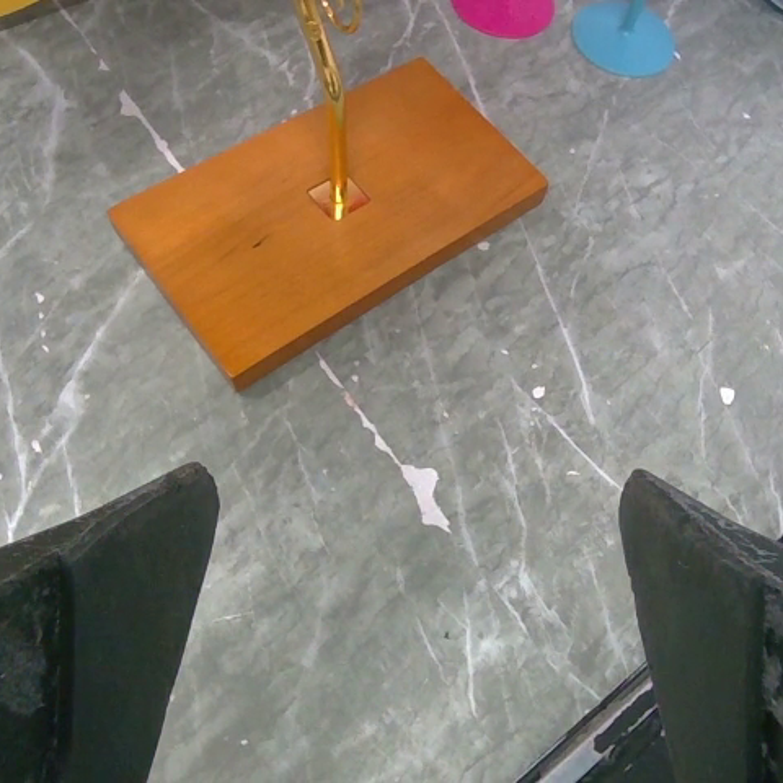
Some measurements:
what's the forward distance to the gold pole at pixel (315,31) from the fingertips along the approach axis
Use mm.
231 mm
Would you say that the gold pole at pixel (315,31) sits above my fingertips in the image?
yes
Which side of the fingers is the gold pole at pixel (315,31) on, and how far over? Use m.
0.052 m left
